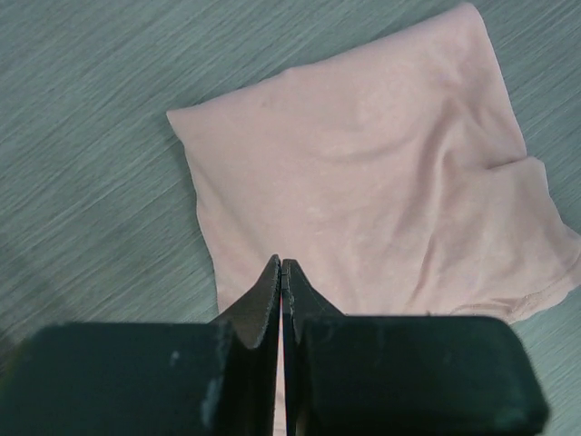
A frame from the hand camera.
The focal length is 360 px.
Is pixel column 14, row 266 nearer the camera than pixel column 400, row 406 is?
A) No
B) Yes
A
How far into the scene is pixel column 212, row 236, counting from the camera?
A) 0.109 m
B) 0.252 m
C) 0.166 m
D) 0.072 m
B
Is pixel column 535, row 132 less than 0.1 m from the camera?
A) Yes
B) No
B
